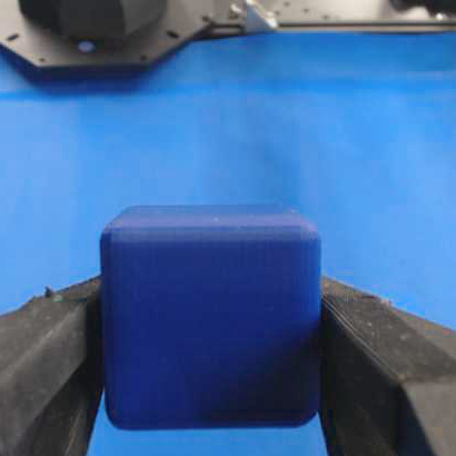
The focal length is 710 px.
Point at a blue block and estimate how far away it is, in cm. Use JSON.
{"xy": [210, 314], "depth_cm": 13.4}
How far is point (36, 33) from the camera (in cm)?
56.2
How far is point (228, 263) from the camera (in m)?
0.13
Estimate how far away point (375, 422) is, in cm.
10.6
